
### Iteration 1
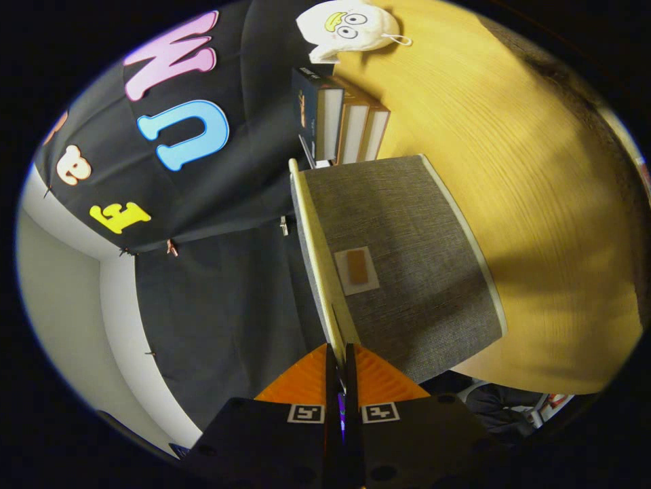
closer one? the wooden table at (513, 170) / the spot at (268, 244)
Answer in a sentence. Between the wooden table at (513, 170) and the spot at (268, 244), the lens is nearest to the wooden table at (513, 170).

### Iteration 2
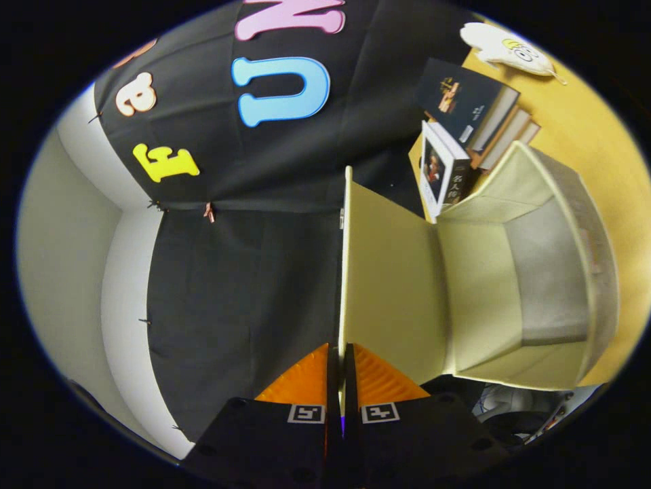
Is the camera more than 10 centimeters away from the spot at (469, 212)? Yep
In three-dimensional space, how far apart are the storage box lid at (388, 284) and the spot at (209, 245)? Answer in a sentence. In the real scene, the storage box lid at (388, 284) and the spot at (209, 245) are separated by 104.8 centimeters, point to point.
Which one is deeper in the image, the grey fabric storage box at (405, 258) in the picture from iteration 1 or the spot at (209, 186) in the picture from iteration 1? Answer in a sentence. When the spot at (209, 186) in the picture from iteration 1 and the grey fabric storage box at (405, 258) in the picture from iteration 1 are compared by camera distance, the farther is the spot at (209, 186) in the picture from iteration 1.
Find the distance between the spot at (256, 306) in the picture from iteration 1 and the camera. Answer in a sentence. Measured from the camera, the spot at (256, 306) in the picture from iteration 1 is 102.2 centimeters away.
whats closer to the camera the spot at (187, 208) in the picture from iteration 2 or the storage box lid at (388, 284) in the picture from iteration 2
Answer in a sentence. Between the spot at (187, 208) in the picture from iteration 2 and the storage box lid at (388, 284) in the picture from iteration 2, the one more in the foreground is the storage box lid at (388, 284) in the picture from iteration 2.
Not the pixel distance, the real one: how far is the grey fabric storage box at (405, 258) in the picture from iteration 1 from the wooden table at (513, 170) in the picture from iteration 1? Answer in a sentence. Taking depth into account, the grey fabric storage box at (405, 258) in the picture from iteration 1 and the wooden table at (513, 170) in the picture from iteration 1 are 14.1 centimeters apart.
